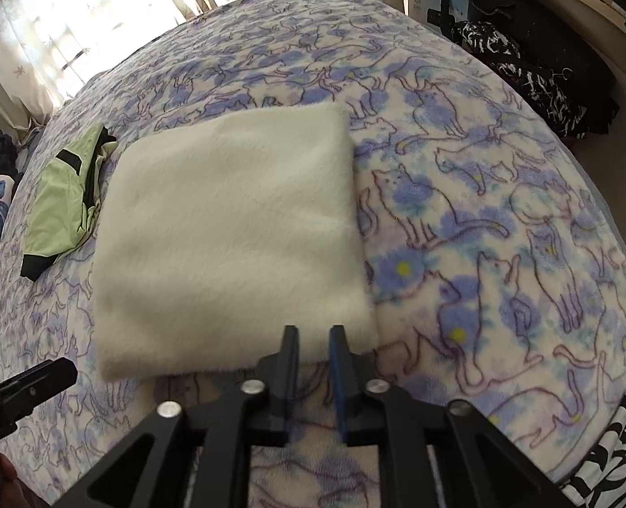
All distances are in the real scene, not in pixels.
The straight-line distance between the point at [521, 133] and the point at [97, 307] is 55 cm.
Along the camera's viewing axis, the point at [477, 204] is 25 cm out.
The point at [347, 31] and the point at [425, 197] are 42 cm apart.
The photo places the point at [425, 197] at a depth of 26 cm.
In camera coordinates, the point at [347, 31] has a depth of 41 cm.
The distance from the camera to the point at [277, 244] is 21 cm.
